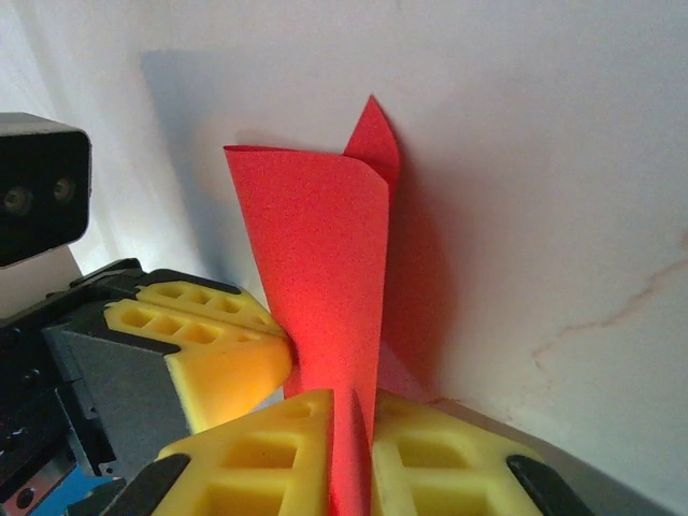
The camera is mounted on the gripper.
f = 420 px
Need to know the nearer one: the surface at column 155, row 85 or the surface at column 585, row 389. Answer: the surface at column 585, row 389
Quick one: depth of the surface at column 628, row 291? Answer: 5.1 centimeters
Relative to the surface at column 233, row 158, how far back does the surface at column 210, row 256 sit? Answer: 7.9 centimeters
What's the straight distance from the surface at column 585, row 389 over to the surface at column 210, row 256? Answer: 17.7 centimeters
In this picture, how far from the camera is the surface at column 86, row 378? Answer: 13.5 centimeters
What distance separates the surface at column 133, row 352 from the surface at column 628, row 291? Answer: 12.4 centimeters
Please tell me the depth of the surface at column 133, row 352 as seen from the camera. Answer: 12.5 centimeters
